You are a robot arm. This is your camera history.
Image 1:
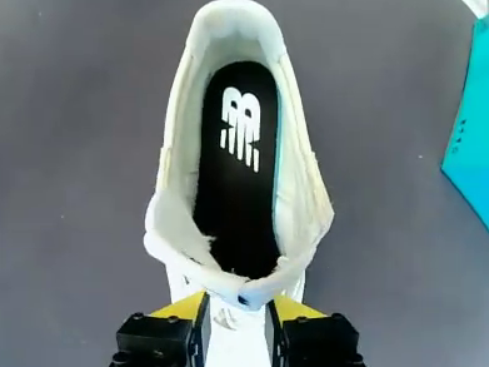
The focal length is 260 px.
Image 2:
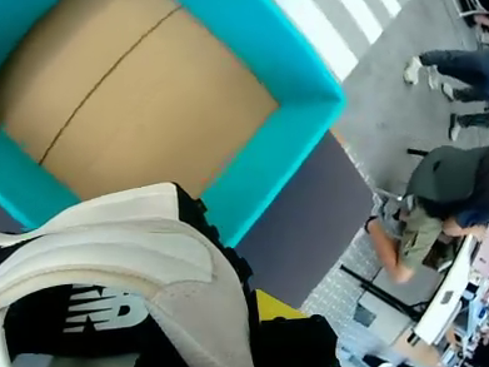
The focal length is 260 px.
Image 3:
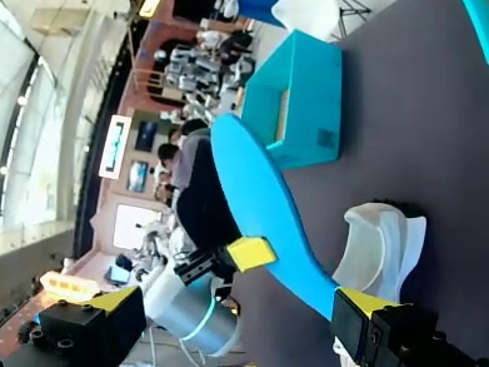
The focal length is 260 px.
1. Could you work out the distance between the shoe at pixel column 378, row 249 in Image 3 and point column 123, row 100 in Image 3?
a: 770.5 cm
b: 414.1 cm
a
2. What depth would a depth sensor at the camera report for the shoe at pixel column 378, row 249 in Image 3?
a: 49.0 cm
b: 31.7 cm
b
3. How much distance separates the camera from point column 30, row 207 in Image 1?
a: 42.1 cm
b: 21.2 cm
b
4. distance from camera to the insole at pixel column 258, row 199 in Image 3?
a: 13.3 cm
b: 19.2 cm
b
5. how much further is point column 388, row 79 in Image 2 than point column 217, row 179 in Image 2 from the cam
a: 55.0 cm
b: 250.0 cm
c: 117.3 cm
c
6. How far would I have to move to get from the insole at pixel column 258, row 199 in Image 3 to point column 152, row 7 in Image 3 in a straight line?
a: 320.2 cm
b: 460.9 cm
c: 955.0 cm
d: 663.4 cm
d
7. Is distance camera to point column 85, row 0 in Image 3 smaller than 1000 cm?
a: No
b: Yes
b
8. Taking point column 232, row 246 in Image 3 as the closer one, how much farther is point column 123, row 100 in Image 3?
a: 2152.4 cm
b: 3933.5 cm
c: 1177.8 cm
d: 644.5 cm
d
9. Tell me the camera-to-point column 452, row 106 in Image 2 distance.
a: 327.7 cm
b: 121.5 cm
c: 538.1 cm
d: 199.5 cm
d
